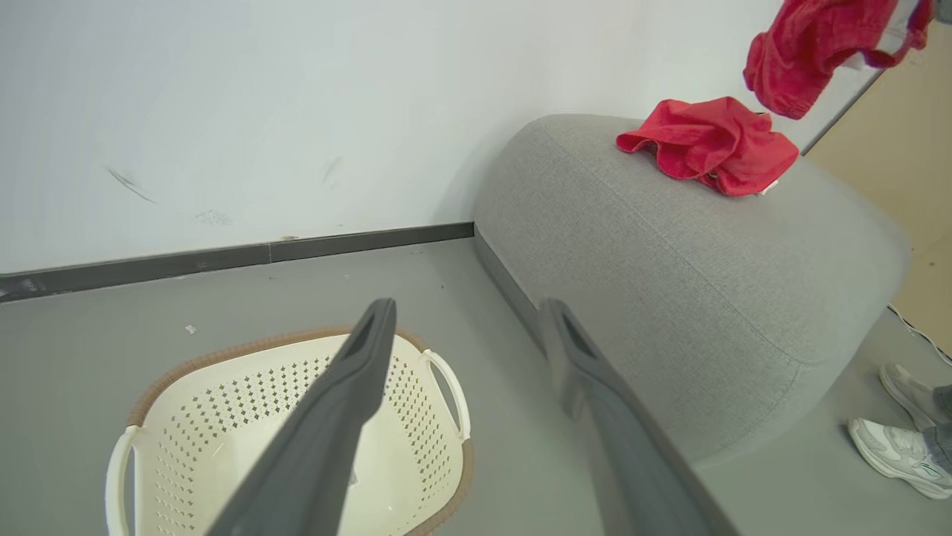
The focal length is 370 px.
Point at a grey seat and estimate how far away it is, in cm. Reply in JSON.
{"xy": [670, 260], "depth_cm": 42.8}
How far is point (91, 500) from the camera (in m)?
0.354
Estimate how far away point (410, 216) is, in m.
0.721
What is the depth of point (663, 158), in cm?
48.8
